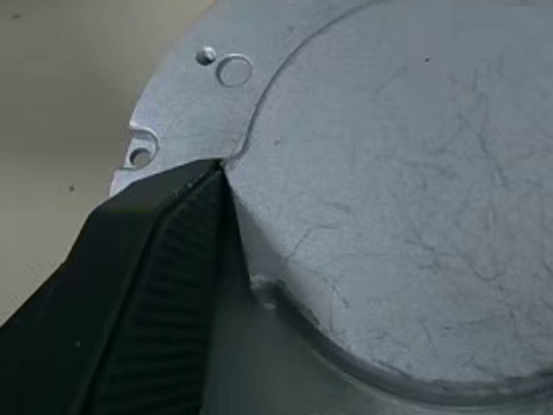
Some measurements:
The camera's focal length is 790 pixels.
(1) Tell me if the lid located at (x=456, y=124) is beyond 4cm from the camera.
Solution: Yep.
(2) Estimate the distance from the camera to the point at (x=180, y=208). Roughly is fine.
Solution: 8cm.
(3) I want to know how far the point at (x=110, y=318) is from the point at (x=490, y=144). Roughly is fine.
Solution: 5cm.
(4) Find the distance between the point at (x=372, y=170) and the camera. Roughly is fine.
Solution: 10cm.
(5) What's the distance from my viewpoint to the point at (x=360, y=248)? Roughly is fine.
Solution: 9cm.
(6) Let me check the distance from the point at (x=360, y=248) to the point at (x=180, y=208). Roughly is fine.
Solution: 2cm.
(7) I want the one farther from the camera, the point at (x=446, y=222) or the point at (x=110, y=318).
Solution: The point at (x=446, y=222).
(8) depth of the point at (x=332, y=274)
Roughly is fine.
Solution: 9cm.
